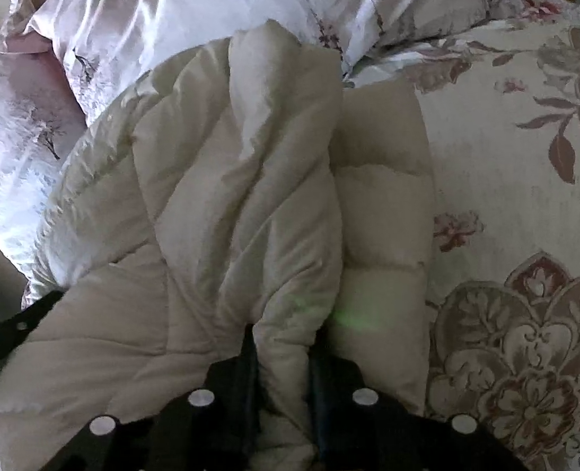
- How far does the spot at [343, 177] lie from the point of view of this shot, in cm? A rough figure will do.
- 14 cm
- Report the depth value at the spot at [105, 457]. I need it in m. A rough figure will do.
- 0.05 m
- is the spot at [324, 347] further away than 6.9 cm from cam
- yes
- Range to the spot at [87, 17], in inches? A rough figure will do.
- 10 in
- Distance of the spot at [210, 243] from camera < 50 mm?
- no
